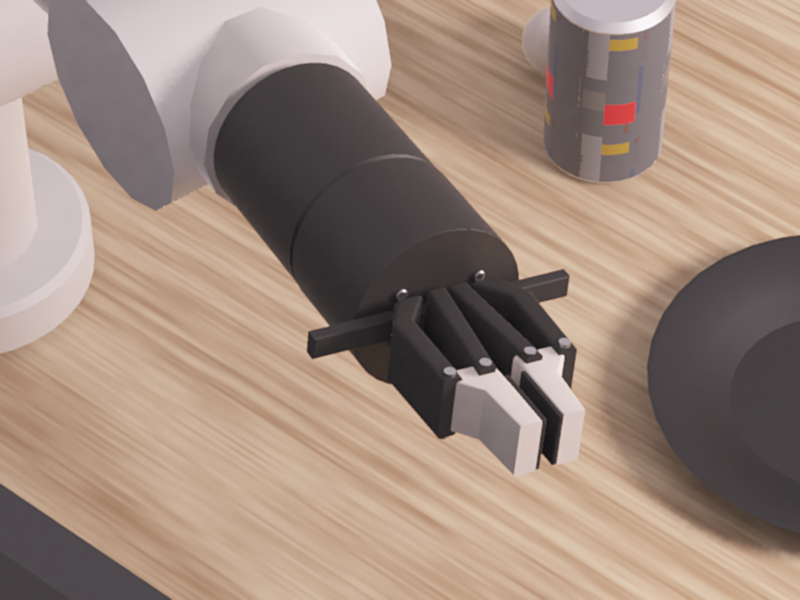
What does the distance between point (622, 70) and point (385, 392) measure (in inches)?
8.36

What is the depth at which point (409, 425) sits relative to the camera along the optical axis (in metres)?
1.604

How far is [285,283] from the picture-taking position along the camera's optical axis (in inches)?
65.64

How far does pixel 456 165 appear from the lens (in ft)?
5.658

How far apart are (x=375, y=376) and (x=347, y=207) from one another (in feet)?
0.218

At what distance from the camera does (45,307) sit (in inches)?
63.93

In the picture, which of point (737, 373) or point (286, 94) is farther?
point (737, 373)

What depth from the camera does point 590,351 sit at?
163.7 centimetres

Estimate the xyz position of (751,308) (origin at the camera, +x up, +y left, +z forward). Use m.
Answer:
(-0.004, -0.185, 1.643)

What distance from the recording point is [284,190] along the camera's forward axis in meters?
1.228

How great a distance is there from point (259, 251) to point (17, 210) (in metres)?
0.144

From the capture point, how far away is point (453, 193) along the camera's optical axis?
1.212 metres

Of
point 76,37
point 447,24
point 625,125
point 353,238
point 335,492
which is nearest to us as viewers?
point 353,238

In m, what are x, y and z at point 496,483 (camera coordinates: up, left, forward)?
(-0.093, -0.049, 1.579)

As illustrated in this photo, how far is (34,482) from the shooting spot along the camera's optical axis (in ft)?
5.179

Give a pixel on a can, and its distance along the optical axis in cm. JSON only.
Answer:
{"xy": [607, 86], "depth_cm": 165.4}

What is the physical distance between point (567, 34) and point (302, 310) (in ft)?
0.664

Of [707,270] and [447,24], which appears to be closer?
[707,270]
